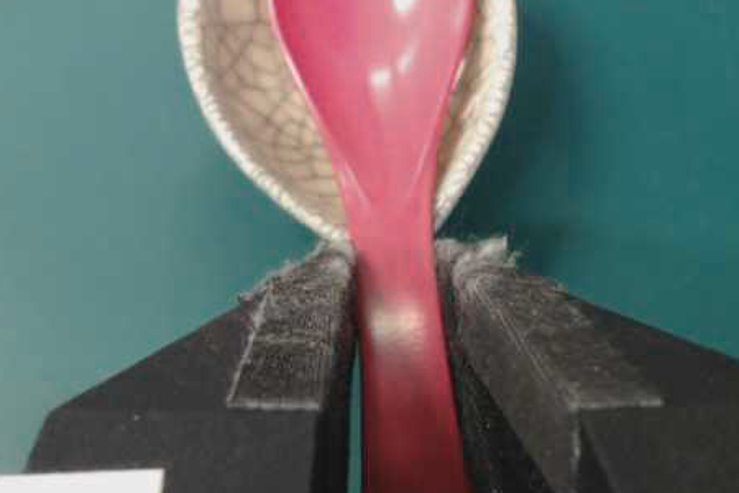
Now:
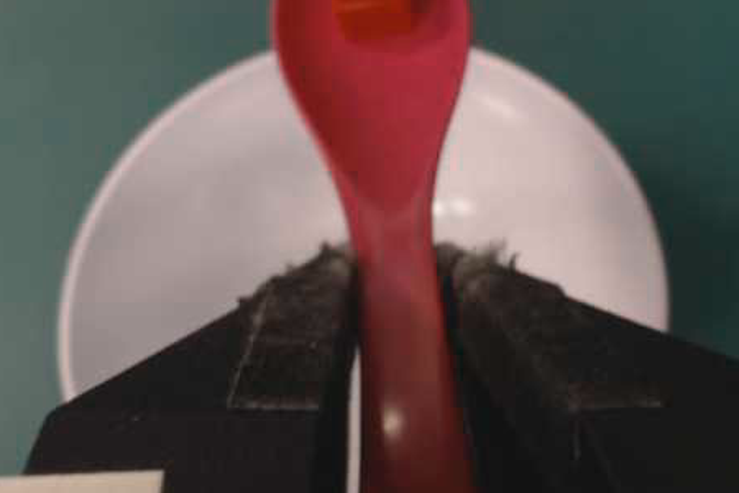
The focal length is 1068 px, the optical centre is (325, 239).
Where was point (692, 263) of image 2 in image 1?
out of view
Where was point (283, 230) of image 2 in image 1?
out of view
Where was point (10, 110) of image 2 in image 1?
out of view
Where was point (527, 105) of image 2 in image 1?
out of view
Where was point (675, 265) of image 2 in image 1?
out of view
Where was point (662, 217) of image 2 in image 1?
out of view
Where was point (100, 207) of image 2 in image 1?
out of view
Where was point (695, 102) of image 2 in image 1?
out of view
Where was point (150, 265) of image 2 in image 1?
out of view
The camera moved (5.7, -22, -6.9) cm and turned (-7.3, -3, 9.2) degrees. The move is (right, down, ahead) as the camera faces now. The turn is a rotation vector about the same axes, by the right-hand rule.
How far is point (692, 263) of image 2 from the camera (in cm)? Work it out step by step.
Same point in image 1: out of view, so can't triangulate
Depth by eye ≈ 31.8 cm
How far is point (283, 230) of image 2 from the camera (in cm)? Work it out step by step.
Same point in image 1: out of view, so can't triangulate
Depth by eye ≈ 32.1 cm
